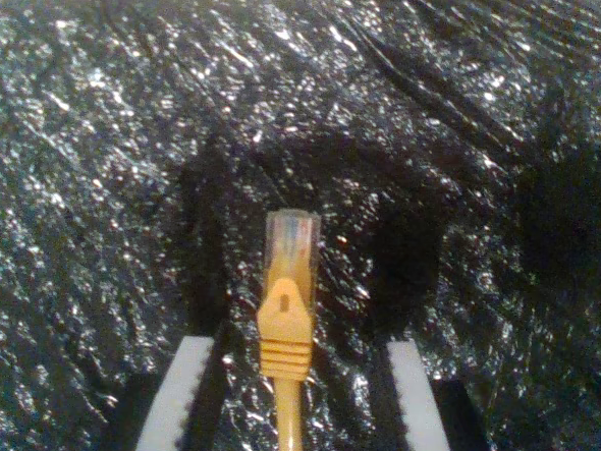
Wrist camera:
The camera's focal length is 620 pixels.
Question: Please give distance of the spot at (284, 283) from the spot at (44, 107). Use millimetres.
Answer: 65mm.

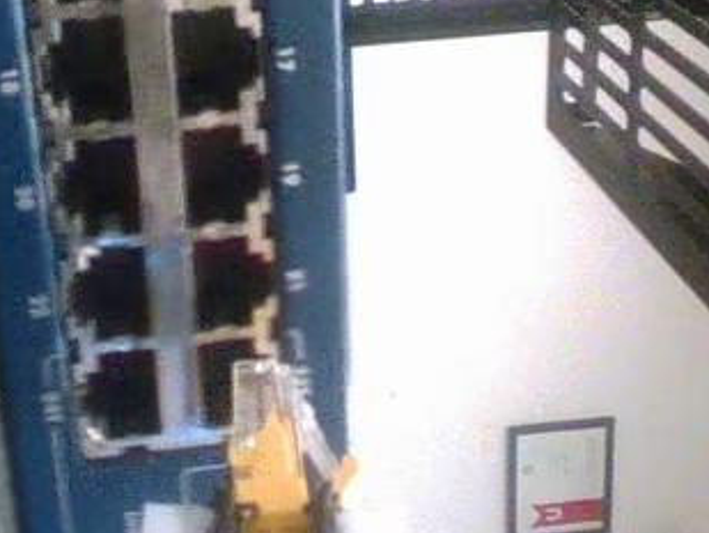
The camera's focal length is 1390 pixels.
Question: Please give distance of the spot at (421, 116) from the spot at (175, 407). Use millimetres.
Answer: 2755mm.

